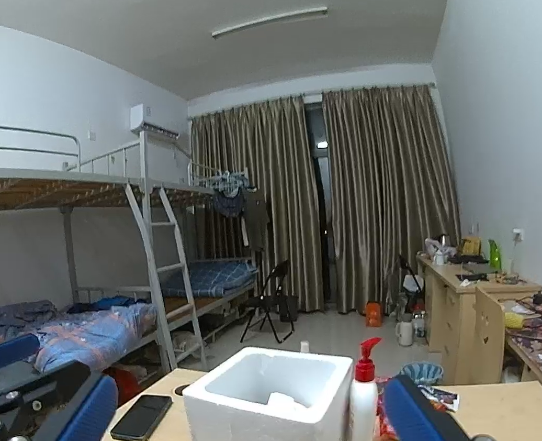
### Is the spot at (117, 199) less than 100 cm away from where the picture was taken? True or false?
False.

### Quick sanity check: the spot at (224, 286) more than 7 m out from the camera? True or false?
False.

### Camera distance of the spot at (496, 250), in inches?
Around 80.6 in.

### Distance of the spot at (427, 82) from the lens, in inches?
Around 137.5 in.

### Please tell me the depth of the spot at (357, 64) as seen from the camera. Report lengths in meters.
Around 3.714 m.

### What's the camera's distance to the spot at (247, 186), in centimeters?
Around 387.7 cm.

